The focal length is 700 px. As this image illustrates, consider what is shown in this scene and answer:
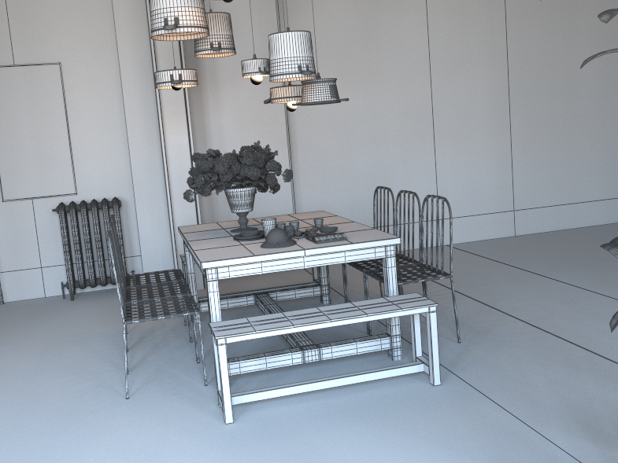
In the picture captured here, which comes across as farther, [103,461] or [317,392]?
[317,392]

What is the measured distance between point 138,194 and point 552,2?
5.32m

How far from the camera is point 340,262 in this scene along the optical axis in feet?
14.0

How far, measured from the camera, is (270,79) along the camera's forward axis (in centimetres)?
449

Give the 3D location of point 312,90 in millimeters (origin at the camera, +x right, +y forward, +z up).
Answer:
(27, 4812, 975)

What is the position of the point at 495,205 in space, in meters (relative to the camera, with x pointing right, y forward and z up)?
(2.24, 8.39, 0.31)

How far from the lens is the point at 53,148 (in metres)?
7.04

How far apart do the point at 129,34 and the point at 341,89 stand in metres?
2.33

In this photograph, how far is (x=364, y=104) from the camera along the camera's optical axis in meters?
7.83

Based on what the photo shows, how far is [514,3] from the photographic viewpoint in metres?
8.14

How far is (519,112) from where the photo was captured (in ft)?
27.3

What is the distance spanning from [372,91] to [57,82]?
11.0 feet

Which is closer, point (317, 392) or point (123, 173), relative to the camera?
point (317, 392)

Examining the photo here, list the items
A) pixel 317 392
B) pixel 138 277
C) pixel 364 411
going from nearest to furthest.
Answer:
pixel 364 411, pixel 317 392, pixel 138 277

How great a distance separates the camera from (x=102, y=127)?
7144 mm

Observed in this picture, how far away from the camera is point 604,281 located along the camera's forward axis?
599cm

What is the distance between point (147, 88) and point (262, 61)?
256 cm

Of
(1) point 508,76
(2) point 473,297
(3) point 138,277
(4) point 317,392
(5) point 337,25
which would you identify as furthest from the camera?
(1) point 508,76

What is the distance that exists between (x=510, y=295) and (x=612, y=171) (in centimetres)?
389

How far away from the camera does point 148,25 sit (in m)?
6.55

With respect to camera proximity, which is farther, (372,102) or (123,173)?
(372,102)

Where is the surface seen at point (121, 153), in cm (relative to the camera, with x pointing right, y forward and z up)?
(-194, 722, 81)

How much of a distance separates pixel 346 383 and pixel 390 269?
0.80 metres
